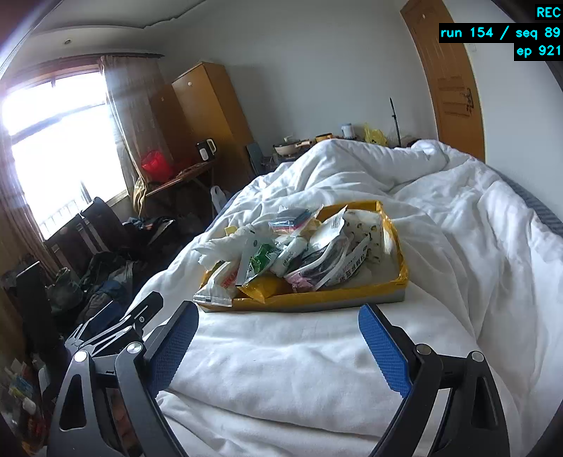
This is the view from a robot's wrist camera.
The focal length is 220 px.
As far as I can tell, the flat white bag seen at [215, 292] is 11.0 in from the camera.
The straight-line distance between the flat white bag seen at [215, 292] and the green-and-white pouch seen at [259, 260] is 3.0 in.
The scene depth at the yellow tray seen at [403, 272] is 8.5 in.
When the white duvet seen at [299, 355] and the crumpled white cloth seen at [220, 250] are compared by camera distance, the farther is the crumpled white cloth.
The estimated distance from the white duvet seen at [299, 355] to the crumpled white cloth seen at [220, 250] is 7.4 in.
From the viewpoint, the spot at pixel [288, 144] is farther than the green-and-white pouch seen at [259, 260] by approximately 70.3 in.
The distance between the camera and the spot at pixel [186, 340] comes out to 3.6 in.
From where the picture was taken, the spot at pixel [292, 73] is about 77.4 in away.
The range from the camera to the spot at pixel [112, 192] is 64.8 in.
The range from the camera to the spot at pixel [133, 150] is 66.4 in.
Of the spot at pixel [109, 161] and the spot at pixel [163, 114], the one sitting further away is the spot at pixel [163, 114].
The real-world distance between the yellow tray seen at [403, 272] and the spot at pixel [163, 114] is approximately 111.5 in.
